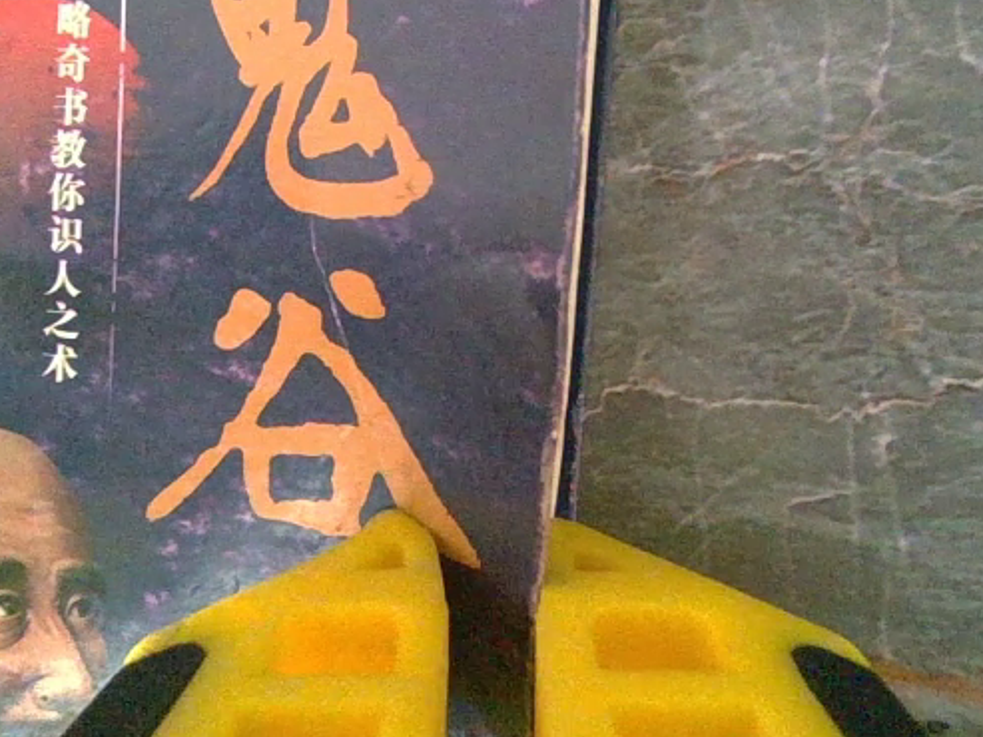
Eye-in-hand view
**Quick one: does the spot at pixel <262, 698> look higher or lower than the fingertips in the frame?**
lower

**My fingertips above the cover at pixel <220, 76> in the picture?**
no

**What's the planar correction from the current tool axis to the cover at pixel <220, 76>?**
0.034 metres to the left, 0.052 metres up

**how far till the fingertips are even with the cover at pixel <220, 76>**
0.025 metres

